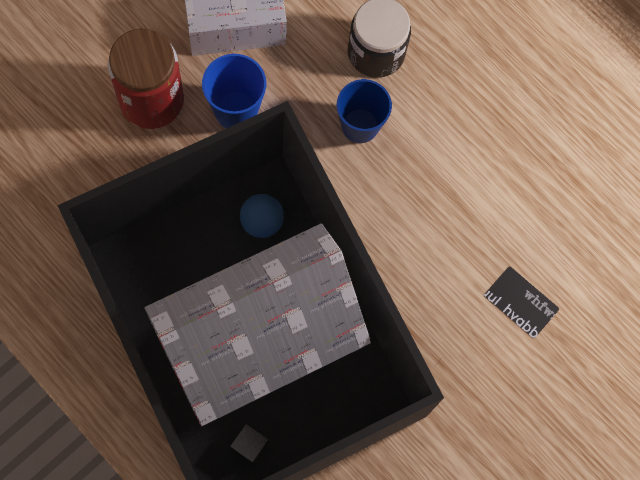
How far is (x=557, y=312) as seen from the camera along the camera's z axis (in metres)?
1.633

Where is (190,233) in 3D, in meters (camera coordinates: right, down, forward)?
(-0.169, -0.008, 1.638)

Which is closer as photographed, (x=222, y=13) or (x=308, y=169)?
(x=308, y=169)

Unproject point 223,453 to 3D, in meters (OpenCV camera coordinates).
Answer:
(-0.120, 0.266, 1.565)

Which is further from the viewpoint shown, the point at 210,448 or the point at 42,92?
the point at 42,92

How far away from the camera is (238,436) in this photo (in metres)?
1.538

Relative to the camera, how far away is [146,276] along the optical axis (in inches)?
63.81

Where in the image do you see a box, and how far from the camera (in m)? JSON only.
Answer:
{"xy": [260, 323], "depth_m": 1.387}

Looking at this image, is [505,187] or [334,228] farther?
[505,187]

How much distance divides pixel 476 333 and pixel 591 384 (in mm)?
160

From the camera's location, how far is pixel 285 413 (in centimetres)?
158.1

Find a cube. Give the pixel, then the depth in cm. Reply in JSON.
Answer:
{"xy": [249, 444], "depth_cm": 153.6}

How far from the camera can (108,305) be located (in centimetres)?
143.9

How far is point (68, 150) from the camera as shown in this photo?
5.463 feet

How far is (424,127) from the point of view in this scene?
5.555ft

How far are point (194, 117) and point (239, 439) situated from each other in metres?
0.439

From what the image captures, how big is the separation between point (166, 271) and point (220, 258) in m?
0.071

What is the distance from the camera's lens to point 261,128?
1529 mm

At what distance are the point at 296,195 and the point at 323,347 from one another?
0.283 metres
